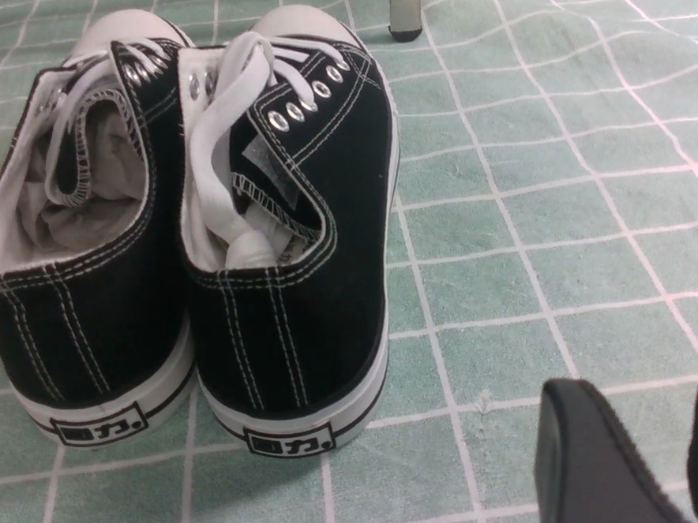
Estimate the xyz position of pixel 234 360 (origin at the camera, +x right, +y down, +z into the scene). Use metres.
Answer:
(-0.036, 0.031, 0.226)

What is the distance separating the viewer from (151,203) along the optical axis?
0.781 ft

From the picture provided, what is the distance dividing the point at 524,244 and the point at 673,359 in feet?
0.265

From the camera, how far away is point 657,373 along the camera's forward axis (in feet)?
0.875

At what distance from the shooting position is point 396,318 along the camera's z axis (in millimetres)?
297

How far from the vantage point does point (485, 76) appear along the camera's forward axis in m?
0.432

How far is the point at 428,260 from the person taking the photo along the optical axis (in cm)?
32.0

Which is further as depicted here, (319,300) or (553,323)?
(553,323)

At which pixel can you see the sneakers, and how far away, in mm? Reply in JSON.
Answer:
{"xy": [193, 231], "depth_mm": 224}

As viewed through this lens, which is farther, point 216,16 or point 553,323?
point 216,16

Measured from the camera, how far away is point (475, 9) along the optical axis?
500mm

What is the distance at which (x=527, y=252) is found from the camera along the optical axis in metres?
0.320

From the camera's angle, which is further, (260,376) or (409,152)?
(409,152)

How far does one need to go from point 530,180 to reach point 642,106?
0.302ft

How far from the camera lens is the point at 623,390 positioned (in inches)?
10.34

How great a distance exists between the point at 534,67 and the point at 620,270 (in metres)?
0.177

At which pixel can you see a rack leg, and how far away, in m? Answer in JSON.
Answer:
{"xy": [405, 6], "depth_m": 0.470}

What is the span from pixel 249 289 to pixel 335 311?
0.099ft

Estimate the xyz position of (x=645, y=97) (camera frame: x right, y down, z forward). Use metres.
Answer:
(0.165, -0.092, 0.401)
